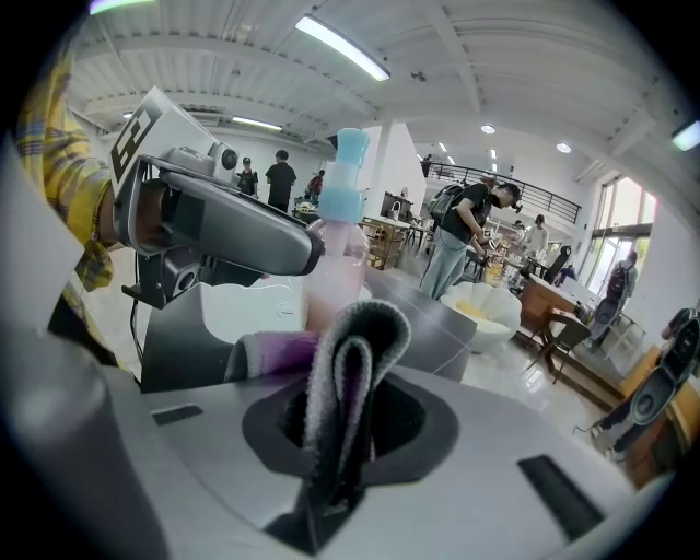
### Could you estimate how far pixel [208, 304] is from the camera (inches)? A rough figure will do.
8 in

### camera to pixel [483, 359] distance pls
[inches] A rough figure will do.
48 in

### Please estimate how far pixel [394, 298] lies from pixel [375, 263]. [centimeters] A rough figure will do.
238 cm

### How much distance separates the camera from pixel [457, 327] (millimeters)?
287 mm

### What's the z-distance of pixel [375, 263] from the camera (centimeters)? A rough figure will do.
269 cm

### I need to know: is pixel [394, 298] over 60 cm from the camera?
nope

